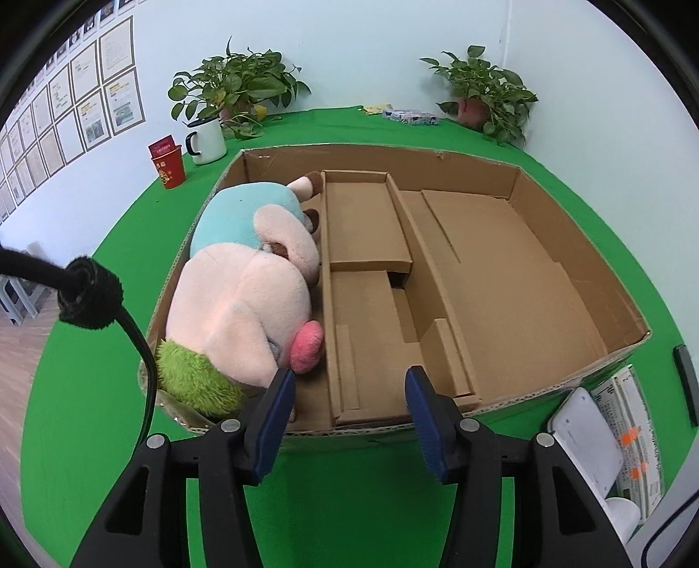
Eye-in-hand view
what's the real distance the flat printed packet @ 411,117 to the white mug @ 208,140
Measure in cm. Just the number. 64.9
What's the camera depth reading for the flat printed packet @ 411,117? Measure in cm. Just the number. 73.5
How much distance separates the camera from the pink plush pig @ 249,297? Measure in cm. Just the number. 13.3
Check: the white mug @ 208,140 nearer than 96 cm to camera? Yes
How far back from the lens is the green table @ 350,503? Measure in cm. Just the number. 14.5
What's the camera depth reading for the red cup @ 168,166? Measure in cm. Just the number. 40.4
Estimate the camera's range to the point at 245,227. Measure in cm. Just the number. 15.7
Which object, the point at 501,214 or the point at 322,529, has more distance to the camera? point at 501,214
